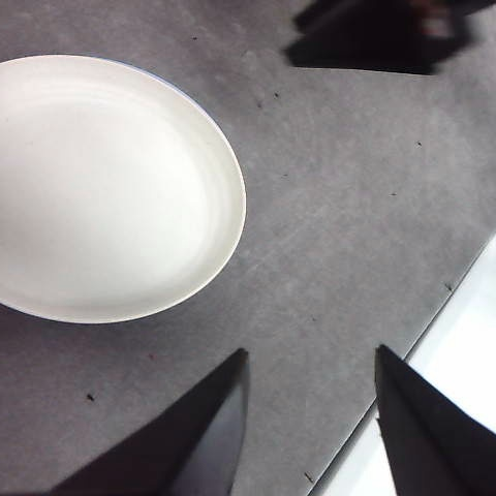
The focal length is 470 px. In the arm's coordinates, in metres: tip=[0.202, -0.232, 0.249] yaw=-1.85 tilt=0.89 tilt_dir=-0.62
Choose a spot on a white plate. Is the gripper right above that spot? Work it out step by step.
White plate: pixel (112, 200)
Where the gripper would land: (185, 437)
Error right in the picture ≈ -0.071 m
Error up in the picture ≈ 0.151 m
Picture right, in the arm's axes = (cos(yaw), sin(yaw)) = (cos(-1.85), sin(-1.85)) = (-0.276, -0.961)
Picture up, in the arm's axes = (-sin(yaw), cos(yaw)) = (0.961, -0.276)
Move = error right * picture right + error up * picture up = -0.071 * (-0.276, -0.961) + 0.151 * (0.961, -0.276) = (0.165, 0.027) m
Goal = tip + move = (0.202, -0.232) + (0.165, 0.027) = (0.367, -0.205) m
Length of the move = sqrt(0.165^2 + 0.027^2) = 0.167 m
Lined up (within 0.02 m)? 0.167 >= 0.02, so no
